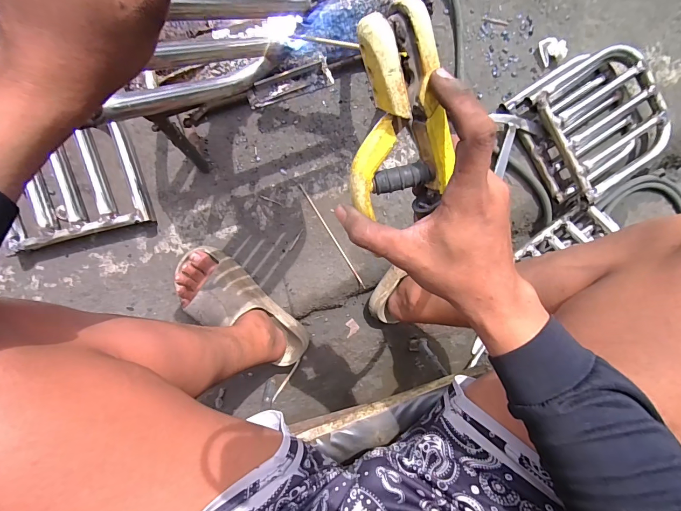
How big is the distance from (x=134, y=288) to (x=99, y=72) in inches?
22.11

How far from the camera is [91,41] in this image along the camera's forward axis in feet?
0.578

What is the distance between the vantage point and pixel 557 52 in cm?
69.4

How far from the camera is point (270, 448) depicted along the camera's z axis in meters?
0.344

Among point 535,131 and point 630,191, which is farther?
point 630,191

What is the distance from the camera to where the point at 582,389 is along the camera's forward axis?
0.235 m

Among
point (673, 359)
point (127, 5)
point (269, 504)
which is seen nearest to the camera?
point (127, 5)

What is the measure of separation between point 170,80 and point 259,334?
38.8 centimetres

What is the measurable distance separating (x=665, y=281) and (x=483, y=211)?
178 millimetres

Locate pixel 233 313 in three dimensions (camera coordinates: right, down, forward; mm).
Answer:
(-187, 102, 592)

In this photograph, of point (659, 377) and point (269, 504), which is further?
point (269, 504)

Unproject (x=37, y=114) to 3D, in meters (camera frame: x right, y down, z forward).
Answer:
(-0.159, -0.074, 0.177)

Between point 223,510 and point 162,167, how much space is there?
578 millimetres

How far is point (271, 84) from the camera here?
0.417 m

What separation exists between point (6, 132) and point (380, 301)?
615mm

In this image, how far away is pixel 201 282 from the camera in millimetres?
632

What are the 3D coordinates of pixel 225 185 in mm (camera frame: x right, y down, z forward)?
(-224, -136, 659)

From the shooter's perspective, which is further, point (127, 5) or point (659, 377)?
point (659, 377)

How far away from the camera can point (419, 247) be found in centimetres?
24.9

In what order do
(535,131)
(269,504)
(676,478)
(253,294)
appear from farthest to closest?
(535,131) > (253,294) > (269,504) > (676,478)

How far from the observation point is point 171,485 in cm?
24.7

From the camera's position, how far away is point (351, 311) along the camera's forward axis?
768 mm

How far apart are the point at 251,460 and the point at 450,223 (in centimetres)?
27.4
